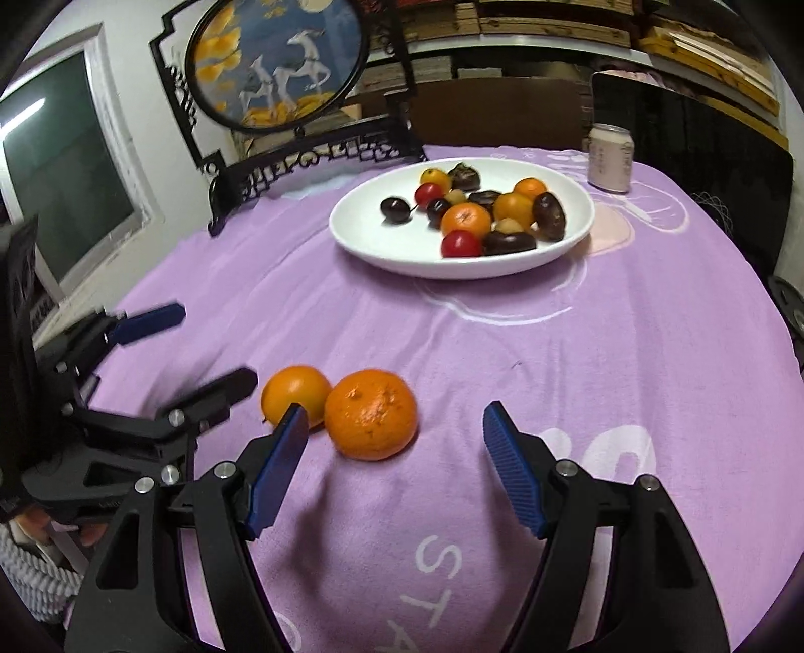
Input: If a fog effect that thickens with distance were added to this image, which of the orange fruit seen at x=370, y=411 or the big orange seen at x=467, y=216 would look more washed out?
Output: The big orange.
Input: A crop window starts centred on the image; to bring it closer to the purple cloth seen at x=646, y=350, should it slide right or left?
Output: Right.
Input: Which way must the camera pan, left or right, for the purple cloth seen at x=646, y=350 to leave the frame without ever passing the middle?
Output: Left.
